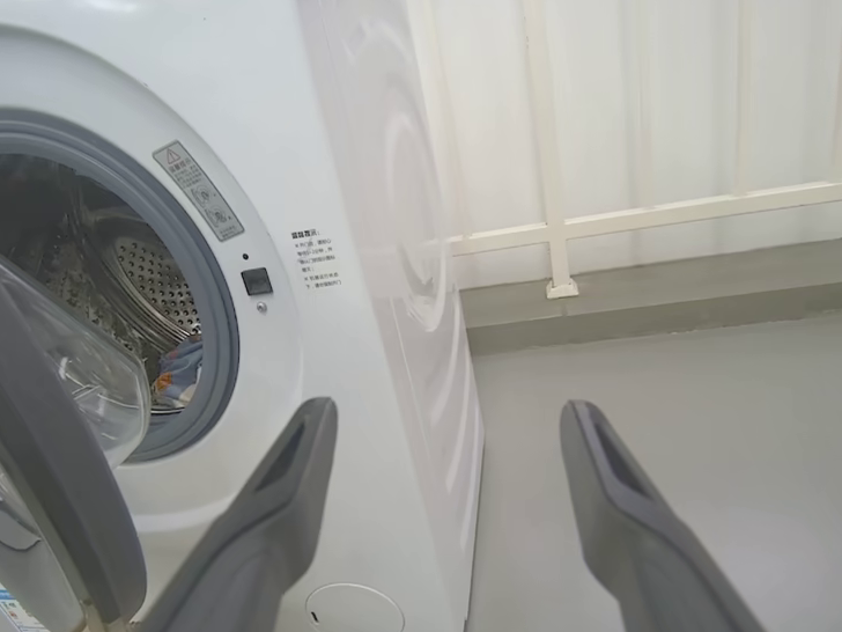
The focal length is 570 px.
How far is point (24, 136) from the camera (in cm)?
42.8
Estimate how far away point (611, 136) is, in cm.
114.9
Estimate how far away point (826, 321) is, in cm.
107.2
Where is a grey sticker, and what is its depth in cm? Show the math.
Pixel: (197, 192)
Edge pixels: (164, 146), (235, 236)
Apparent span = √((235 − 164)² + (236 − 146)²) = 115 px
Real span ≈ 8.3 cm
Distance = focal length × real span ÷ apparent span = 570 × 8.3 ÷ 115 = 41.1 cm
